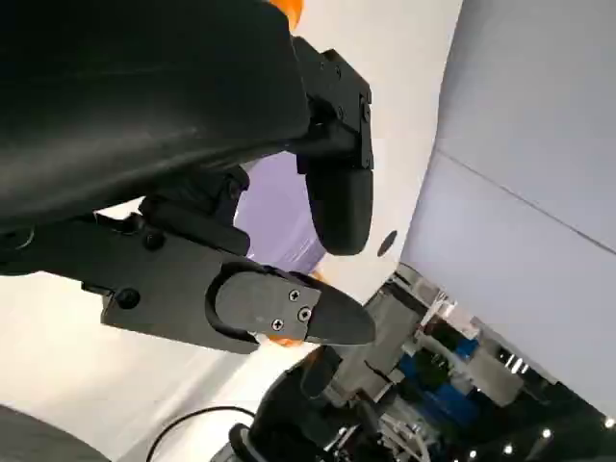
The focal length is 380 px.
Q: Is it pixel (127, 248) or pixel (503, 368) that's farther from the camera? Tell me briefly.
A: Looks like pixel (503, 368).
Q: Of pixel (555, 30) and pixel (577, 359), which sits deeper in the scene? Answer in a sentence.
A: I'd go with pixel (577, 359).
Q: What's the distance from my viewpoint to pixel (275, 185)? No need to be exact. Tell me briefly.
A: Around 0.32m.
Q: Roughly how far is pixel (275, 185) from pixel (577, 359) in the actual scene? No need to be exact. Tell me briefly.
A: Roughly 0.62m in a straight line.
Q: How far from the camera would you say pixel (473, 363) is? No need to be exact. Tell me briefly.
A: About 3.54m.
